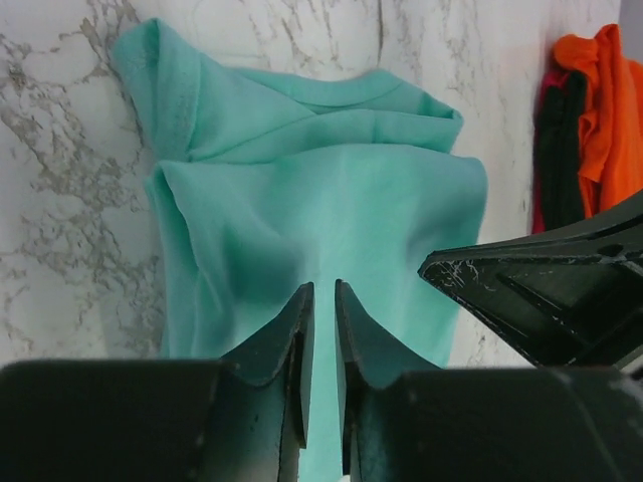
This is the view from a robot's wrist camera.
The gripper must shift which way to line up with the cloth @ [288, 181], left or right?
Answer: Left.
How far forward along the gripper's axis does the cloth @ [288, 181] sit relative to the gripper's fingertips?
Answer: Around 0.043 m.
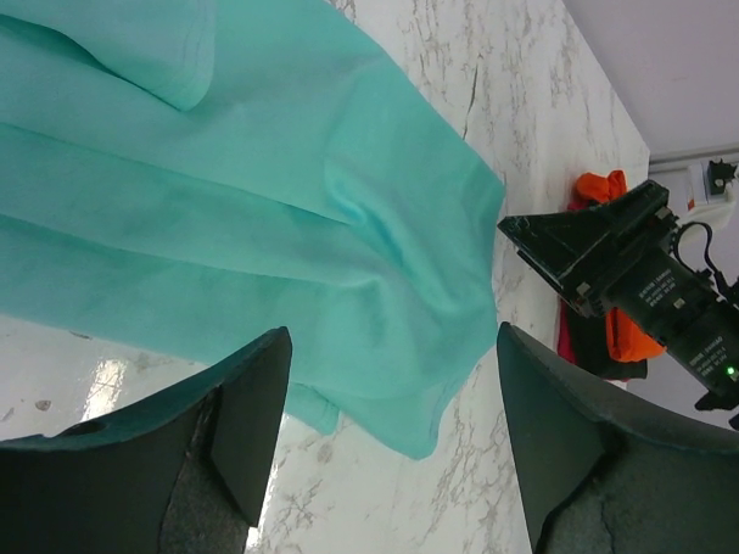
The gripper must shift which way to line up with the teal cloth @ [307, 199], left or right?
Answer: Left.
How far forward along the gripper's axis does the teal cloth @ [307, 199] sit relative to the gripper's fingertips?
Answer: Around 0.127 m.
